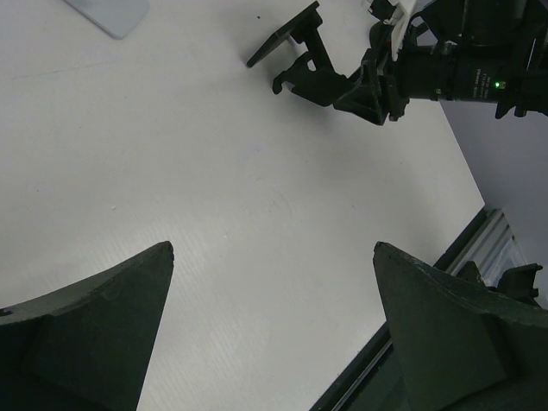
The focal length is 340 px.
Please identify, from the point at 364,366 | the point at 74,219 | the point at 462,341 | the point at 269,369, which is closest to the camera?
the point at 462,341

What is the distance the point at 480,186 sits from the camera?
2.549 feet

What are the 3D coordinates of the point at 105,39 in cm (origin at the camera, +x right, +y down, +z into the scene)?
(-17.5, -17.3, 35.2)

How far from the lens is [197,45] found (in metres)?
0.412

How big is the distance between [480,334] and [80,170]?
0.335 metres

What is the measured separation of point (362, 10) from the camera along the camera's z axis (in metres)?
0.622

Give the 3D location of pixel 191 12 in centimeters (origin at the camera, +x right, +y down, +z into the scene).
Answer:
(-10.2, -23.7, 41.8)

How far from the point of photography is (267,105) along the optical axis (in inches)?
17.77

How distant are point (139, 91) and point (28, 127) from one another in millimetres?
110

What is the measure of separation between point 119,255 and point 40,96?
161 millimetres

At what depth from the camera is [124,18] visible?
0.364 meters

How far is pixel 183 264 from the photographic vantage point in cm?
34.7

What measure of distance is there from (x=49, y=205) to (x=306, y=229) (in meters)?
0.284

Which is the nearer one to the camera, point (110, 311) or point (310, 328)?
point (110, 311)

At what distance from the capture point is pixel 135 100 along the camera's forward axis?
14.00 inches

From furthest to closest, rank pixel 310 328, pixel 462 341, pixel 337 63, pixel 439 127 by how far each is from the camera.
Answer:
pixel 439 127, pixel 337 63, pixel 310 328, pixel 462 341

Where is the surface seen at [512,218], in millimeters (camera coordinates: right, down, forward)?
(543, 31, 759)

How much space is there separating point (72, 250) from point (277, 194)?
232 millimetres

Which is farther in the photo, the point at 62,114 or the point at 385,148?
the point at 385,148

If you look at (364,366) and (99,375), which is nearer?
(99,375)

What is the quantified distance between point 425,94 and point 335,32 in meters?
0.266

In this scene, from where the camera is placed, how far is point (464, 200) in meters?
0.685

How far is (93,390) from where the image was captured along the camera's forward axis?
0.085 metres
